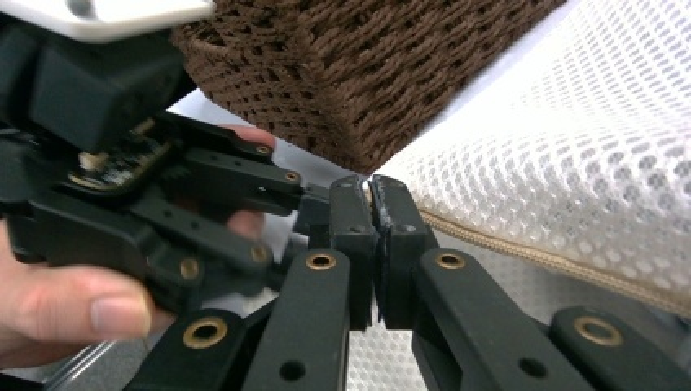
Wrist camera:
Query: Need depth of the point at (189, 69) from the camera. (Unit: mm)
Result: 332 millimetres.
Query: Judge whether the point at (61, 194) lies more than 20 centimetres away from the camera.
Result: nope
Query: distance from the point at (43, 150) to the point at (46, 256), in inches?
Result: Roughly 1.4 inches.
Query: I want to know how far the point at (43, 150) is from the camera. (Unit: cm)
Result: It's about 11.5 centimetres away.
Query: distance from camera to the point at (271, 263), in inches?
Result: Depth: 4.8 inches.
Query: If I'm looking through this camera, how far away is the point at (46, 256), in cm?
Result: Its depth is about 11.0 centimetres.
